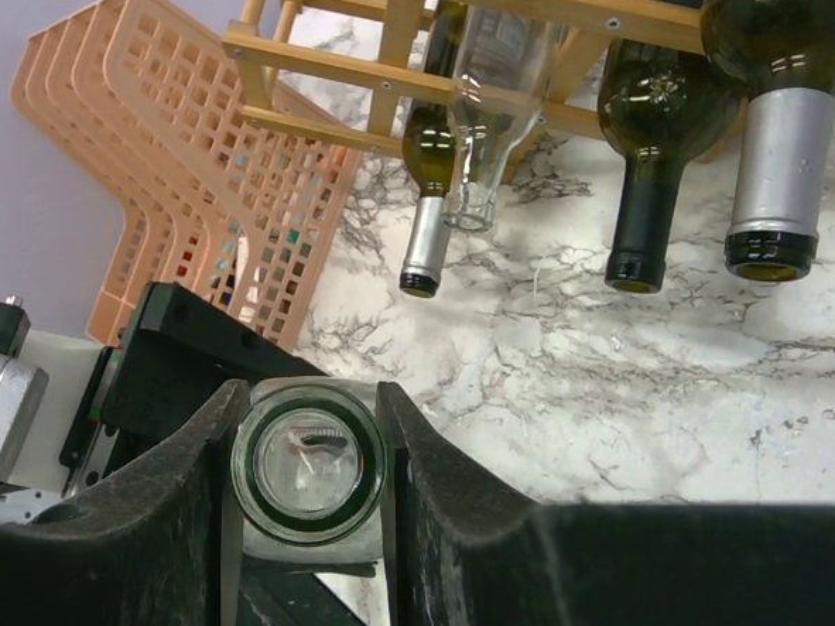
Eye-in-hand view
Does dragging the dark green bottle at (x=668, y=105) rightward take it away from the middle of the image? yes
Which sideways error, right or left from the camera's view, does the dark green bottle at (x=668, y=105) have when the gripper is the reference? right
